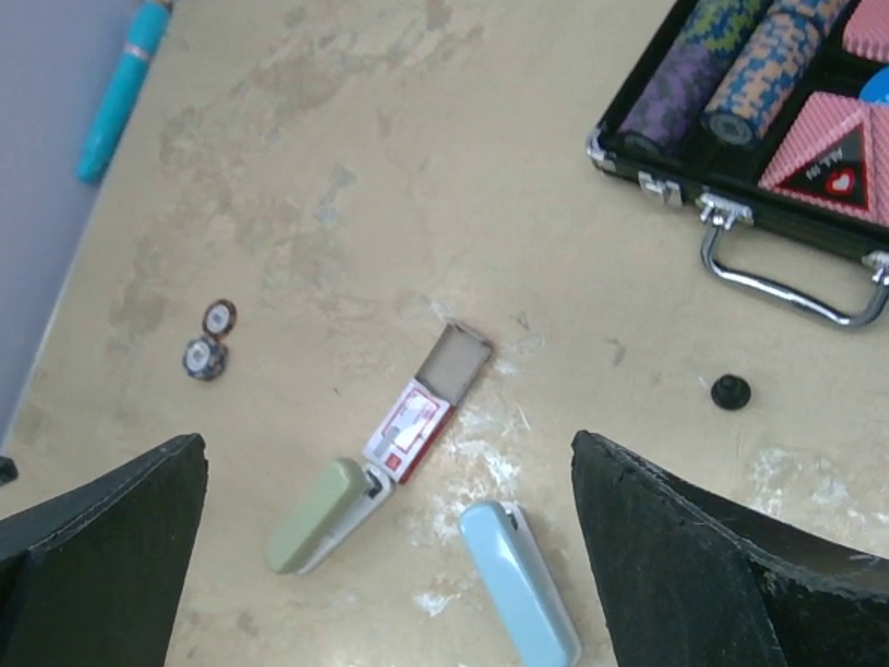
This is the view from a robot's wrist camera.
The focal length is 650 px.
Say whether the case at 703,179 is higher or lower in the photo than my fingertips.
higher
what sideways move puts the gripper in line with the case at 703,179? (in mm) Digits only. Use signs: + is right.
191
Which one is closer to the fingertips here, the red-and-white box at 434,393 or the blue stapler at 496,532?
blue stapler
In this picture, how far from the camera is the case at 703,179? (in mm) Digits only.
391
